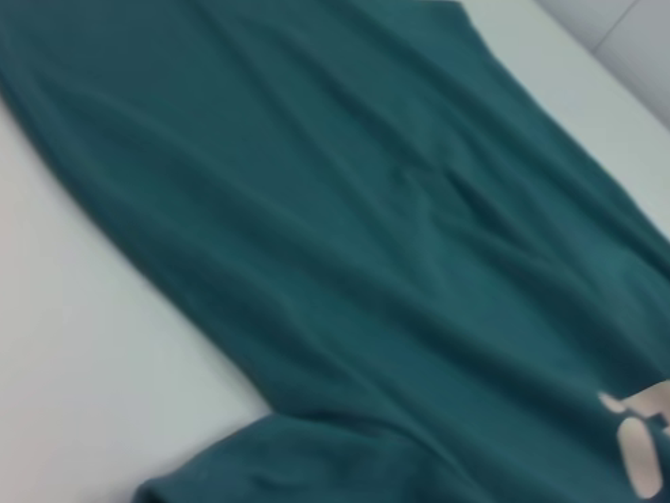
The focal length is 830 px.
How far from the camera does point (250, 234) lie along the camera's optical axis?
0.323m

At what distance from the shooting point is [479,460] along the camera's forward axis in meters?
0.297

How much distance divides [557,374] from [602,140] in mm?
465

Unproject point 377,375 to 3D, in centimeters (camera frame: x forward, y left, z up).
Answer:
(29.9, -1.5, -4.5)

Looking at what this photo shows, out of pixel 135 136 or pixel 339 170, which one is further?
pixel 339 170

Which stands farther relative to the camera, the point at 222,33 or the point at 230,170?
the point at 222,33

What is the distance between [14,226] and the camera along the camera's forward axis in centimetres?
26.3

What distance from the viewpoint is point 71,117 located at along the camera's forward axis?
0.322m

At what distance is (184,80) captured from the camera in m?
0.400

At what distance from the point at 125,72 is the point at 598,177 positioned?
40.3cm

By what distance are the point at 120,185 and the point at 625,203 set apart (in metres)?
0.437

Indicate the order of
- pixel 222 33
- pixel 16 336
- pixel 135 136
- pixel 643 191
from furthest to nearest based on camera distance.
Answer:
pixel 643 191 → pixel 222 33 → pixel 135 136 → pixel 16 336

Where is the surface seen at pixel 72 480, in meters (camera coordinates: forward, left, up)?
(0.208, 0.066, -0.058)

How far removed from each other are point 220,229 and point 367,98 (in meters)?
0.214

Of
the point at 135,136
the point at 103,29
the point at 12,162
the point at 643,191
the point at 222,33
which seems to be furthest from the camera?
the point at 643,191

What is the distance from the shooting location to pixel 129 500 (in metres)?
0.212

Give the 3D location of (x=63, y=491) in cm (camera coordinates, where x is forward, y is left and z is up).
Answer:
(20.5, 6.7, -5.9)

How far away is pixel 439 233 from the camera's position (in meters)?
0.430

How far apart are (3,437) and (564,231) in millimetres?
383

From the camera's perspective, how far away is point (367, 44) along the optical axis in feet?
1.928

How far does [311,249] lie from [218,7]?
0.219 meters

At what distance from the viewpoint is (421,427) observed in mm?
291
